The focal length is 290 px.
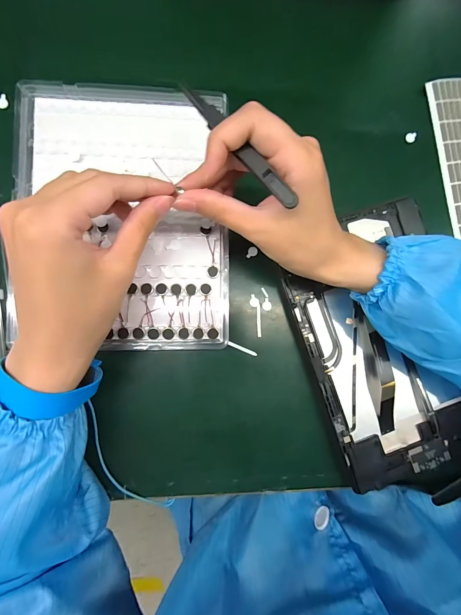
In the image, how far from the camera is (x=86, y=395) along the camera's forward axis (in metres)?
0.206

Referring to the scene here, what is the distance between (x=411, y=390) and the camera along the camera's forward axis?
275mm

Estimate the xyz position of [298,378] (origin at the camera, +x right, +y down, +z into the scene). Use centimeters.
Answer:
(6.5, 6.8, 28.2)

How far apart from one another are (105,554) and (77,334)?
230 mm

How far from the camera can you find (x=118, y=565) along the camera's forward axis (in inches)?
11.00

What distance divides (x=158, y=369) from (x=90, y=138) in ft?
0.677

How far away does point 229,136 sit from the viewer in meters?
0.166

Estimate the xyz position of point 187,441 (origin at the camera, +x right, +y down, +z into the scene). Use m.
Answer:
(-0.040, 0.123, 0.270)

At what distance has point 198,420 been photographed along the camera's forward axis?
0.273 metres

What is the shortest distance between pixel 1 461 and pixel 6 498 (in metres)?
0.022

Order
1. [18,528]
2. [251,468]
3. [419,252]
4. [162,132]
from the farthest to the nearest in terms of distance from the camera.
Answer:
[251,468] > [162,132] > [419,252] > [18,528]

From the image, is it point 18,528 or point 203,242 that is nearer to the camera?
point 18,528

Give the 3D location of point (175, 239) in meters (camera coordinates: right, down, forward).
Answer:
(-0.046, -0.057, 0.247)

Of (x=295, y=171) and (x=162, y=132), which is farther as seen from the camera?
(x=162, y=132)

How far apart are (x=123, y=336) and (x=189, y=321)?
0.176 feet

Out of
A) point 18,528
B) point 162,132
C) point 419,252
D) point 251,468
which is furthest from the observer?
point 251,468

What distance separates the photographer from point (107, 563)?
10.35 inches

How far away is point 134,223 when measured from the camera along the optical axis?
0.600 feet

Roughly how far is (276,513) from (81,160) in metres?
0.378

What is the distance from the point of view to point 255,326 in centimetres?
27.9

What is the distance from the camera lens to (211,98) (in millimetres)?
243

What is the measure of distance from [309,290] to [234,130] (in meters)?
0.151

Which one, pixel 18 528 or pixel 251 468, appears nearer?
pixel 18 528
